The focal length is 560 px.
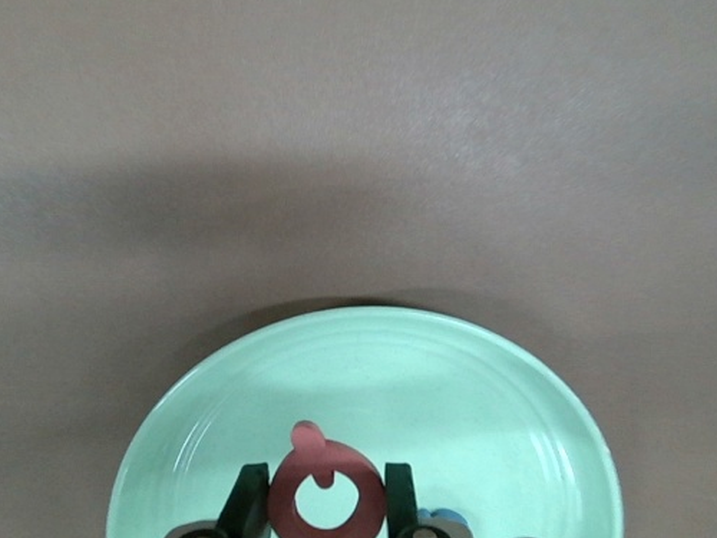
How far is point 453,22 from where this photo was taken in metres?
0.200

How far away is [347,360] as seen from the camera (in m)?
0.214

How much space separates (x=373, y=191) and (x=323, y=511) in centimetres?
13.3

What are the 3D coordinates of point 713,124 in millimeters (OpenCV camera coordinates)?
(134, -55, 209)

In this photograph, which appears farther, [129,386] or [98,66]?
[129,386]

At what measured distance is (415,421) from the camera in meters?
0.222

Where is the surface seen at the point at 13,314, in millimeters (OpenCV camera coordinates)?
(-134, 18, 215)

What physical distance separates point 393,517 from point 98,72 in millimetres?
179

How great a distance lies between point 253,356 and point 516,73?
142mm

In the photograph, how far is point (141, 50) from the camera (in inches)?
7.85

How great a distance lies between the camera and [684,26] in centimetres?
20.3

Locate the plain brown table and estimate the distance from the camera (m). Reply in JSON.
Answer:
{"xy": [359, 118], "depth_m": 0.205}

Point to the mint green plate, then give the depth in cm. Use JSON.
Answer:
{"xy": [475, 403], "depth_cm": 22.0}

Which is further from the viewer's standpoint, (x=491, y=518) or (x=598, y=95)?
(x=491, y=518)

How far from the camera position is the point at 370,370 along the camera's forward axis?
21.6 centimetres

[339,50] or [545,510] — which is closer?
[339,50]

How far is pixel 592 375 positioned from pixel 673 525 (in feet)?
0.276

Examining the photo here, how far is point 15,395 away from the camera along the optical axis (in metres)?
0.220

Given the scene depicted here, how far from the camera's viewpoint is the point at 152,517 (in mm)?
216
